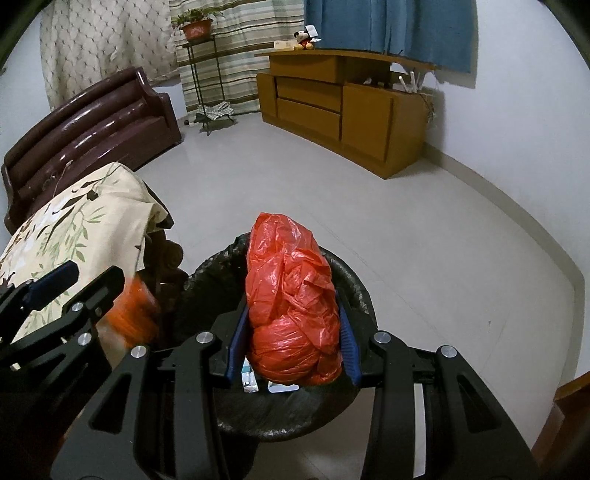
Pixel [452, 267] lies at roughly 31.1 in from the camera.
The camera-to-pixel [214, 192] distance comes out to 48.4 in.
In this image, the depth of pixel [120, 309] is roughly 4.9 in.
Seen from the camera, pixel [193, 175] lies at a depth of 54.8 in.
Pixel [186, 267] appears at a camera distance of 34.9 in.
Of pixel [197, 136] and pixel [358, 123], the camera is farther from pixel [197, 136].
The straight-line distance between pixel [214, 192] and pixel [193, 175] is 12.8 in.
